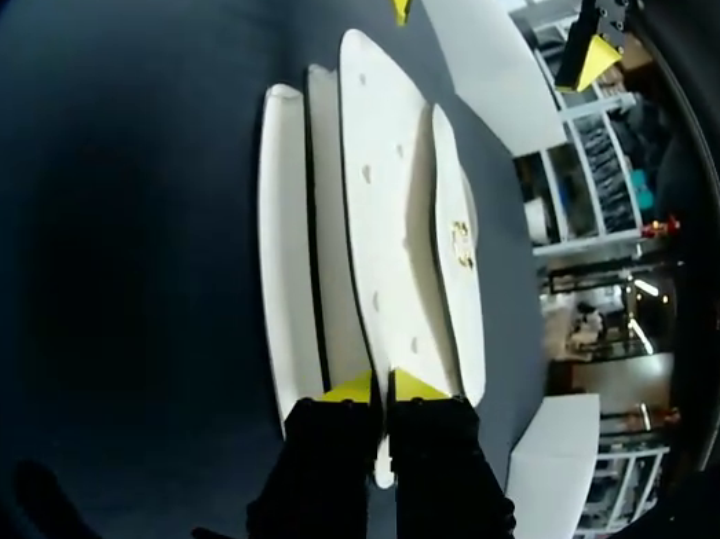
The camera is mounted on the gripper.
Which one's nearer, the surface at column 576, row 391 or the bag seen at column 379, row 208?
The bag seen at column 379, row 208.

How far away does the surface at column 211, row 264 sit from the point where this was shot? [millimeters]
114 mm.

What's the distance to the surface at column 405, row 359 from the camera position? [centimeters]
11.6 cm.

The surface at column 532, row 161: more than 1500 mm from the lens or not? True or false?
True.

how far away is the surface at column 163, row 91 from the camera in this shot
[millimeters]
97 mm.

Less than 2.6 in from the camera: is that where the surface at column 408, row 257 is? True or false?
False.

